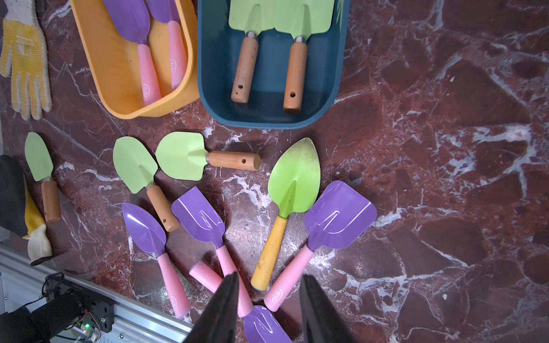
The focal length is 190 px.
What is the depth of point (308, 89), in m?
0.26
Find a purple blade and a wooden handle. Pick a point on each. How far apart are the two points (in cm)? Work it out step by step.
Purple blade: at (342, 213), depth ~ 25.6 cm
Wooden handle: at (246, 161), depth ~ 26.4 cm
Gap in the image plane ~ 14.3 cm
Depth gap = 26.4 - 25.6 = 0.8 cm
Straight-line distance = sqrt(gap in the image plane**2 + depth gap**2) = sqrt(14.3**2 + 0.8**2) = 14.3 cm
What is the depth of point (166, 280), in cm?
33.5
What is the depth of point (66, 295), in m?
0.42
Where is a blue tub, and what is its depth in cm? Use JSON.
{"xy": [262, 113], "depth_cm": 28.1}
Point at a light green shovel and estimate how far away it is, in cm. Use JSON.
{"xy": [294, 180], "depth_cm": 28.1}
